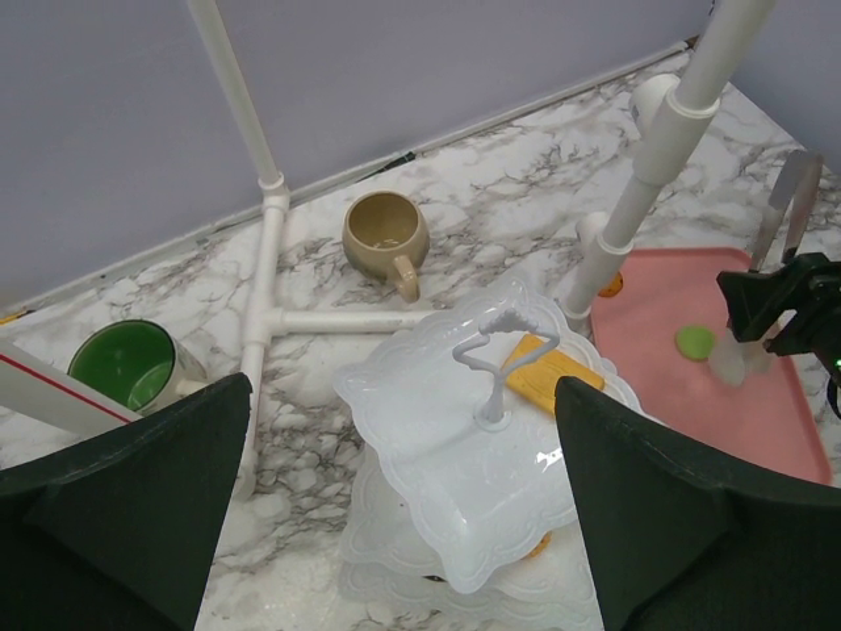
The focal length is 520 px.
The tan mug at (x=386, y=233) measures 97 mm across.
